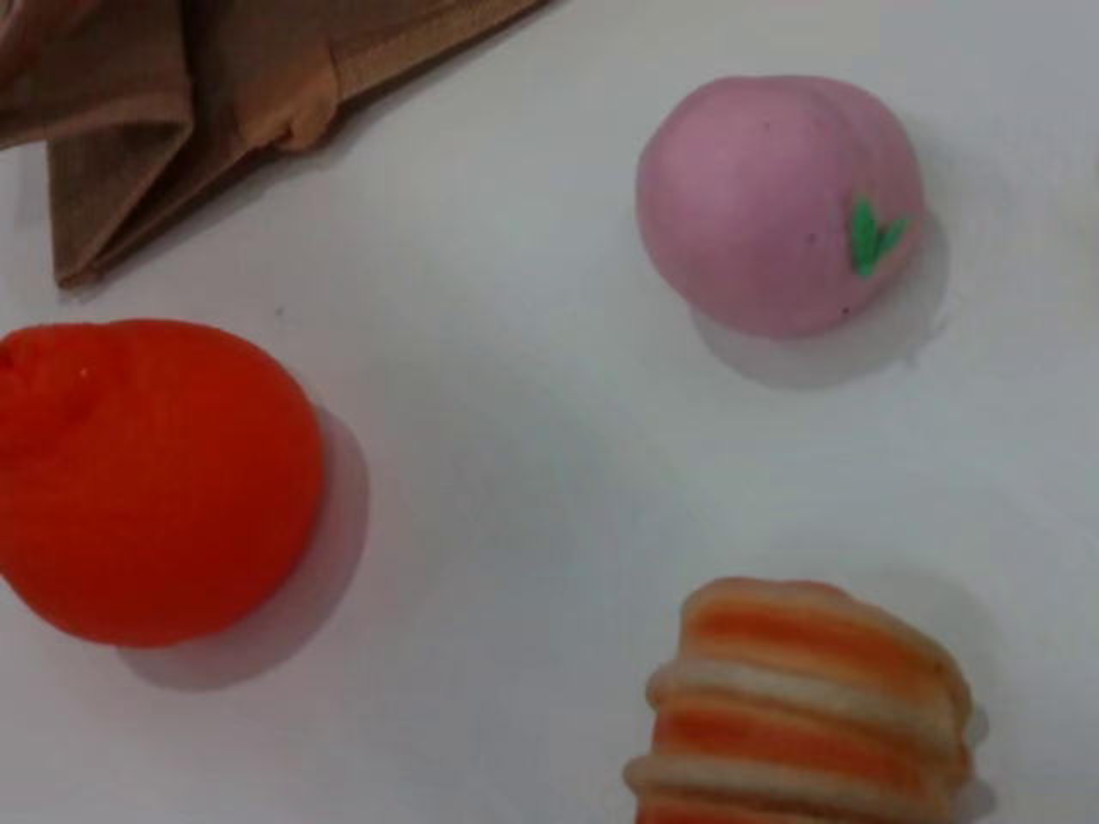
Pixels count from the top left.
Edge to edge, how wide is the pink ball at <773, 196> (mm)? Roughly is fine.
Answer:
Around 61 mm.
